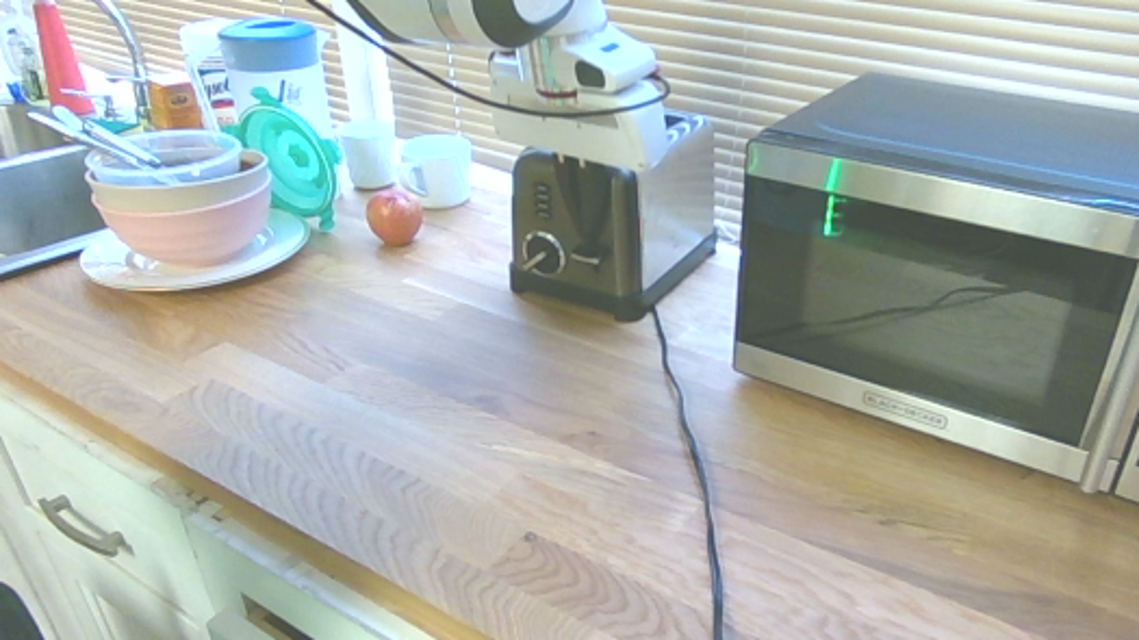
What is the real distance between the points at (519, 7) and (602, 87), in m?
0.112
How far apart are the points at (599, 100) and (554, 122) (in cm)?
8.0
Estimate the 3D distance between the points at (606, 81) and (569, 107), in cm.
7.8
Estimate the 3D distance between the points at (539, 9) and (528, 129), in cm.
19.1
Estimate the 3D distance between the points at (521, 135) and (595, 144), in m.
0.099
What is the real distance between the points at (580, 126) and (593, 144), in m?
0.020
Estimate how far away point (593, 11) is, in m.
0.750
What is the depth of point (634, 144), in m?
0.777
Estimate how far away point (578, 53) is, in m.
0.746
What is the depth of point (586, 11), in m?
0.746
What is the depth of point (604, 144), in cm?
80.1
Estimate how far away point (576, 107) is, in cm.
80.3
